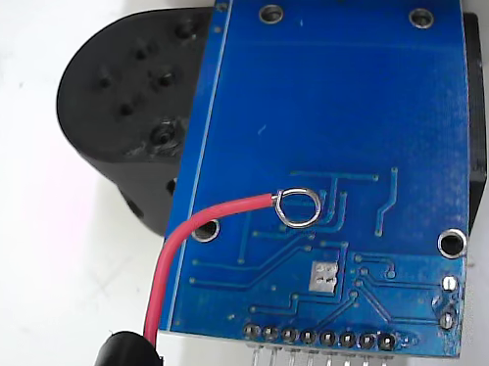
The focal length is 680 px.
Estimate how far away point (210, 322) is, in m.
0.18
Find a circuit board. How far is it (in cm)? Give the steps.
Location: (338, 108)
Opposite edges: (183, 155), (468, 175)
Size in pixels = √((468 − 183)² + (175 − 155)²) = 286 px
Real size ≈ 8.3 cm
Distance = focal length × real size ÷ size in pixels = 680 × 8.3 ÷ 286 = 19.7 cm
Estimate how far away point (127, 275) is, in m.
0.27
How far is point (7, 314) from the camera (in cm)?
28.3
